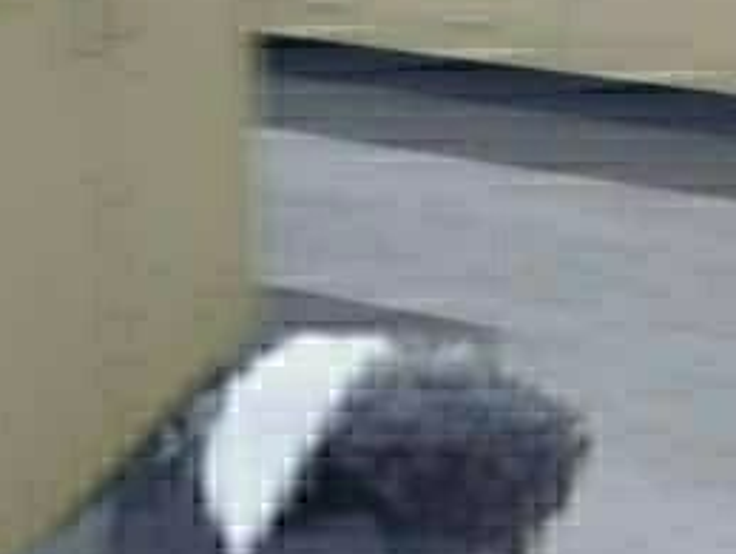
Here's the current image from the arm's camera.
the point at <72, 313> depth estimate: 2.20m
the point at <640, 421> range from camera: 2.68m
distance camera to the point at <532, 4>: 3.80m
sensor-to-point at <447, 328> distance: 2.90m
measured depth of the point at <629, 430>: 2.67m
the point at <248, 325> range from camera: 2.73m
